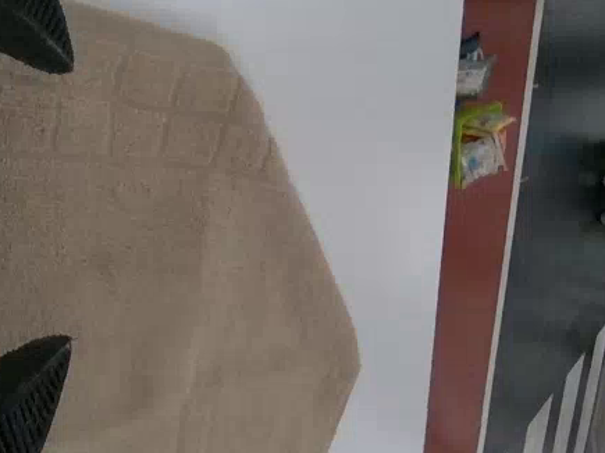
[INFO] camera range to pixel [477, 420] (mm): 3372
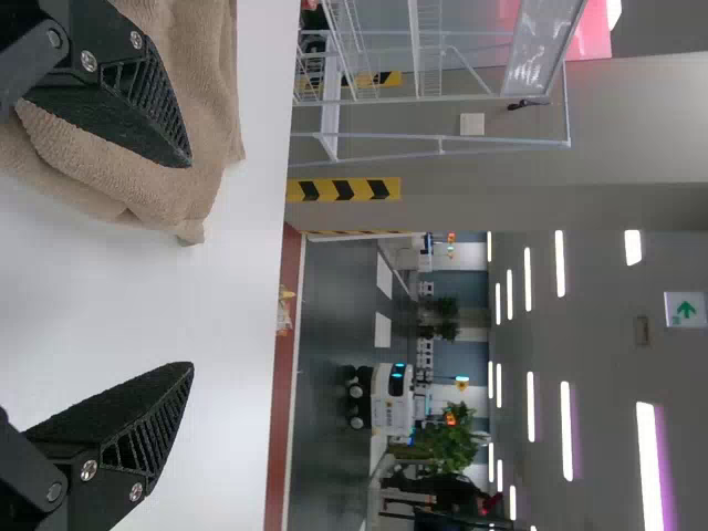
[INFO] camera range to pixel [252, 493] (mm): 518
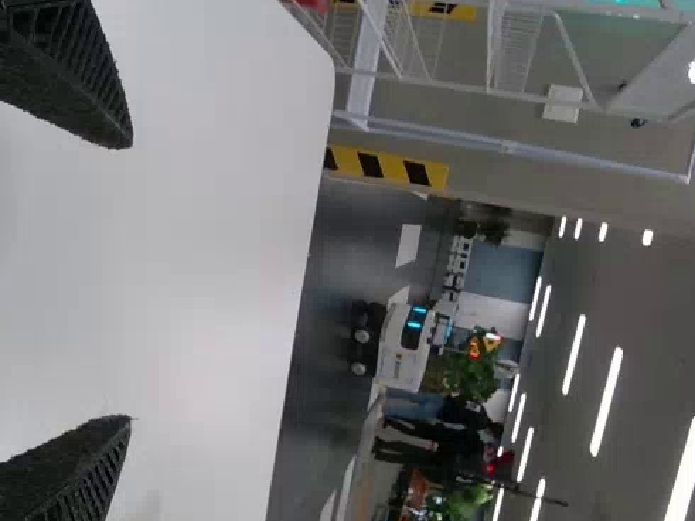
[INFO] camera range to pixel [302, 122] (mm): 534
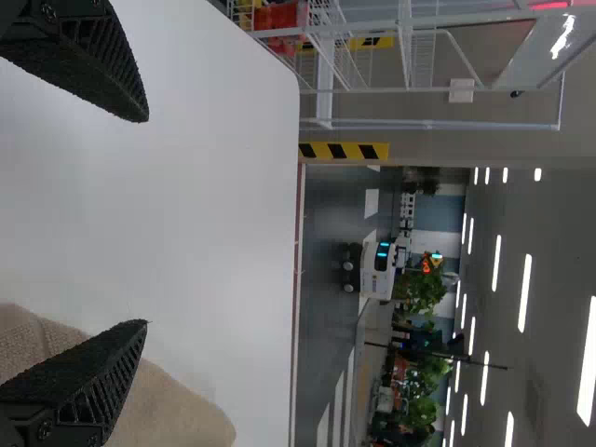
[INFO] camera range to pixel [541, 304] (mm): 4969
